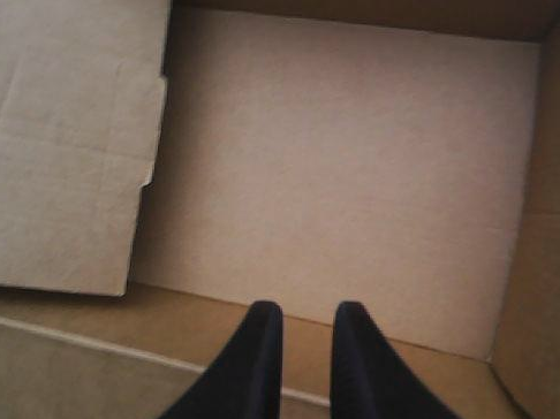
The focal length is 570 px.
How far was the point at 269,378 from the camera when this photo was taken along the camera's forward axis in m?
0.093

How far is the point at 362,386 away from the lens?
0.283 ft

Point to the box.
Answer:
(348, 162)

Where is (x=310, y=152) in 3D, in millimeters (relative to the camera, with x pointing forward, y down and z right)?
(286, -29, 15)

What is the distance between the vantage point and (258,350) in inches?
3.77

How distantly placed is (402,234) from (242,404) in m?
0.204

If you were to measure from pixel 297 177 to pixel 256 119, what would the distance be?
0.038m

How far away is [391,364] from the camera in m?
0.093

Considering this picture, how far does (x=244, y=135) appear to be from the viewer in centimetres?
29.4

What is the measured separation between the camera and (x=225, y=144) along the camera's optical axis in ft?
0.970

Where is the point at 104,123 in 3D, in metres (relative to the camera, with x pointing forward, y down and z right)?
(0.239, -0.036, -0.073)

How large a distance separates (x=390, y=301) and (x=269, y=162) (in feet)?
0.299

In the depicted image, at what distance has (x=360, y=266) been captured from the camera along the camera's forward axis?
27.7 centimetres

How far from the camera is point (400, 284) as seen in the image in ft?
0.893
